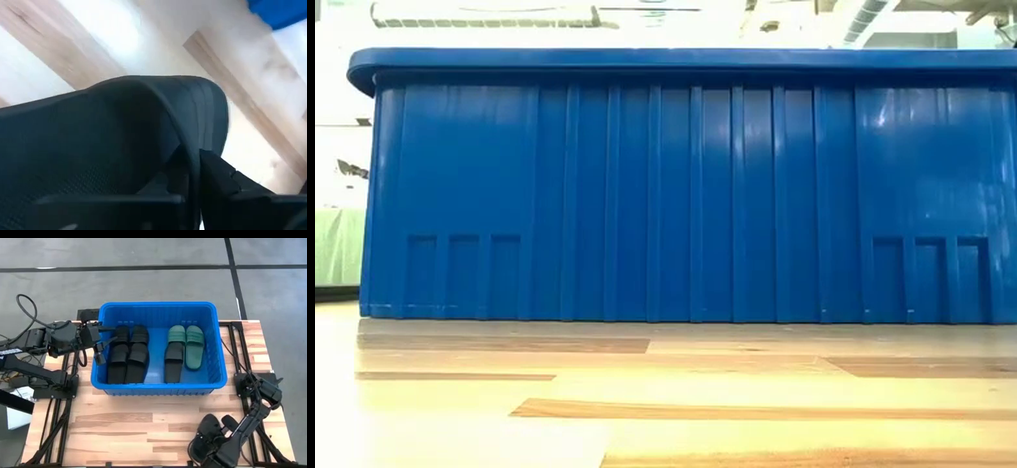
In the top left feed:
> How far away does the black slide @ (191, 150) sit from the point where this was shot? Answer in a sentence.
The black slide @ (191, 150) sits about 0.083 m away.
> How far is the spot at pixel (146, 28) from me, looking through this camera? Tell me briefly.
Depth: 0.175 m.
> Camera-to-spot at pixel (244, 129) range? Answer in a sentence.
The spot at pixel (244, 129) sits about 0.205 m away.
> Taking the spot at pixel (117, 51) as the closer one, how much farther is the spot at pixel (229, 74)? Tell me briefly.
By about 0.028 m.
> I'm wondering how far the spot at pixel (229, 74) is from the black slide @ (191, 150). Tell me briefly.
Close to 0.140 m.
